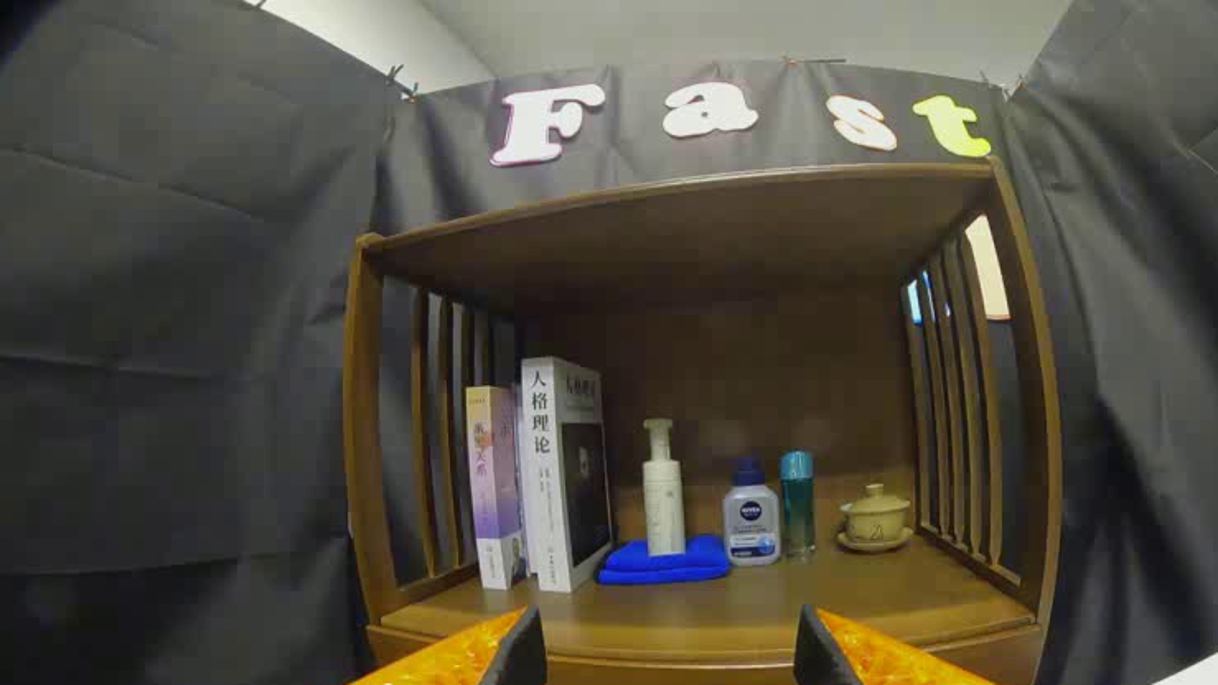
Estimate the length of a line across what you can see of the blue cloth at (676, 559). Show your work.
True span: about 12.8 cm
Opposite edges: (602, 565), (727, 555)
Span in pixels = sqrt((727 - 602)^2 + (565 - 555)^2) = 125 px
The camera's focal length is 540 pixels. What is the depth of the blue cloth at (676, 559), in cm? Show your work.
Distance from the camera = focal length * true span / span in pixels = 540 * 12.8 / 125 = 55.3 cm
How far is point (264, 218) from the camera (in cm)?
80.5
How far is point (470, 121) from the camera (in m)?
1.231
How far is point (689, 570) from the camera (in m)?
0.517
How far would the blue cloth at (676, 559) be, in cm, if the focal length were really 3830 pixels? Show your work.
Distance from the camera = focal length * true span / span in pixels = 3830 * 12.8 / 125 = 392.2 cm
